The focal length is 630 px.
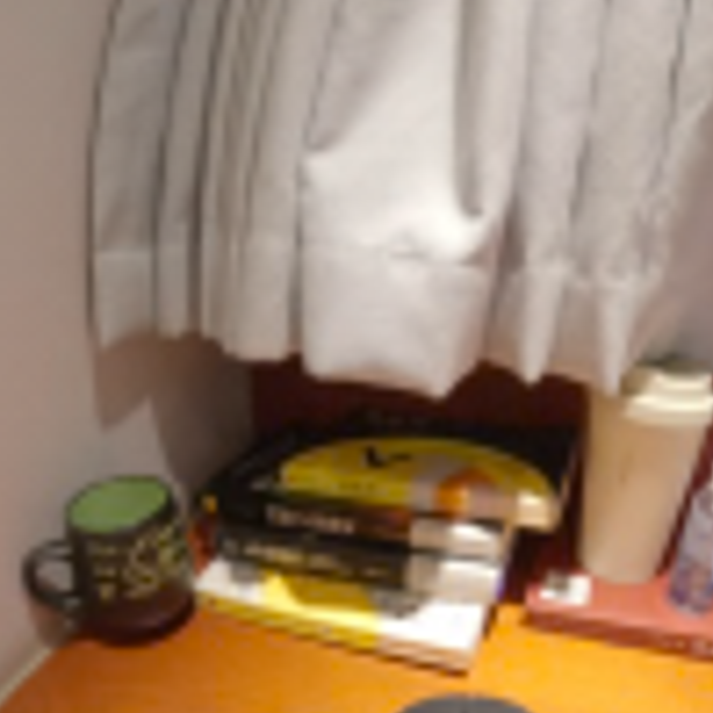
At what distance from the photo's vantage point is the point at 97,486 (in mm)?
440

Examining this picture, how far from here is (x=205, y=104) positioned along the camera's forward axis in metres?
0.430

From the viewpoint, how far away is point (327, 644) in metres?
0.405

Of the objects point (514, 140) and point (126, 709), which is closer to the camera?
point (514, 140)

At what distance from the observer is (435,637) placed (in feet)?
1.228

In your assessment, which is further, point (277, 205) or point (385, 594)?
point (385, 594)

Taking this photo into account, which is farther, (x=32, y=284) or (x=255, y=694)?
(x=32, y=284)

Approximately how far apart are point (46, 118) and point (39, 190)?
0.173 feet

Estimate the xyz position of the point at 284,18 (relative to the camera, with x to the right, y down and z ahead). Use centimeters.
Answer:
(-4.9, -20.7, 33.3)

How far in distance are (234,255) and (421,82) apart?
0.150m

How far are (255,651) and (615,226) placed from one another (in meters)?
0.356

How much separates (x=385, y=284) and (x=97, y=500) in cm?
26.0

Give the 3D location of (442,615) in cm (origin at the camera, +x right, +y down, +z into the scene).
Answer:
(5.6, 17.0, 39.0)

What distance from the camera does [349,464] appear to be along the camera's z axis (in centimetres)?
48.1

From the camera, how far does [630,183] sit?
312 millimetres

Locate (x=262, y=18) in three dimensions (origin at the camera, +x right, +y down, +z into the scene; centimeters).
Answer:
(-6.6, -22.2, 35.5)

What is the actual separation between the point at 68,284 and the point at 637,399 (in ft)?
1.300

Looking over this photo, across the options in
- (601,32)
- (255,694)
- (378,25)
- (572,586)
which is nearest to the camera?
(601,32)

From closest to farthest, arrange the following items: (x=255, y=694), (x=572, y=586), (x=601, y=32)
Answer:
(x=601, y=32) < (x=255, y=694) < (x=572, y=586)

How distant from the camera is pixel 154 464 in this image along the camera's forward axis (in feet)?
1.727

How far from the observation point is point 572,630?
1.294 ft

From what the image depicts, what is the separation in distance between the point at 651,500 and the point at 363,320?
237 mm

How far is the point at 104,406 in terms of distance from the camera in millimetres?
467
